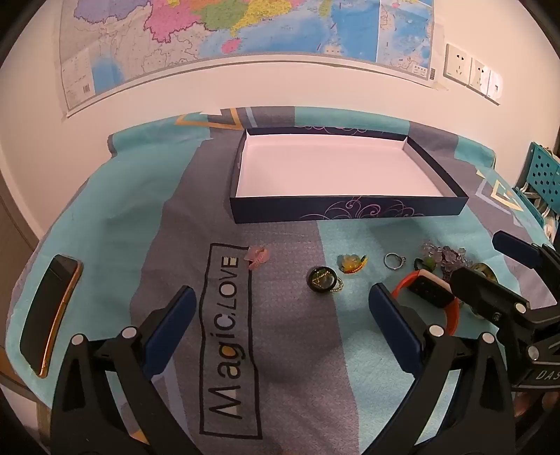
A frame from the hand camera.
Could a parallel gripper set to 4.2 cm close around the black pendant at (322, 279)?
yes
Give an estimate of the distance between the printed cloth at (140, 210) and the black pendant at (322, 279). A rough figure will do.
22 cm
Can you tell how far the black pendant at (322, 279) is from the camera? A rough figure will do.
16 cm
